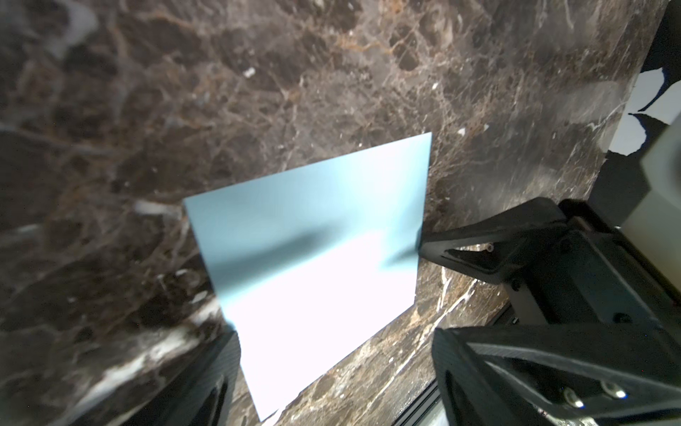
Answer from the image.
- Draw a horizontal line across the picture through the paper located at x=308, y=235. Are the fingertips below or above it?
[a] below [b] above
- [a] below
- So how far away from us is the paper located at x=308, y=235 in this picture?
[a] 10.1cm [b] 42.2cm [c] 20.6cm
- [a] 10.1cm
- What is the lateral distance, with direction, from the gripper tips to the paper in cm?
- Left 1.1cm
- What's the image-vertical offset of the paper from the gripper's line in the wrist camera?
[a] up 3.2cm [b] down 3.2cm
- [a] up 3.2cm
